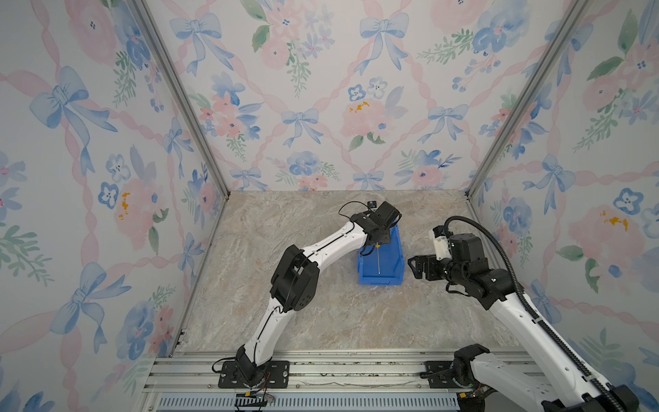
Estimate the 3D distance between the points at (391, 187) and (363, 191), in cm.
13.8
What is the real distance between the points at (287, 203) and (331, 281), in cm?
43.7
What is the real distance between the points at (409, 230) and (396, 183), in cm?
25.9
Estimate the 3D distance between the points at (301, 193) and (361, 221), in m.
0.61
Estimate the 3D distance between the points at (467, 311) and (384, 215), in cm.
47.5
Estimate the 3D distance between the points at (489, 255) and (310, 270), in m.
0.84
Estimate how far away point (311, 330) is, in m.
0.84
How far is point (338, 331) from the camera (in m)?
0.84
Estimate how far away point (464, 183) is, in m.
1.23
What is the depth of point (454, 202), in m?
1.19
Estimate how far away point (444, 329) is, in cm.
84.2
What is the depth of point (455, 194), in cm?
122.3
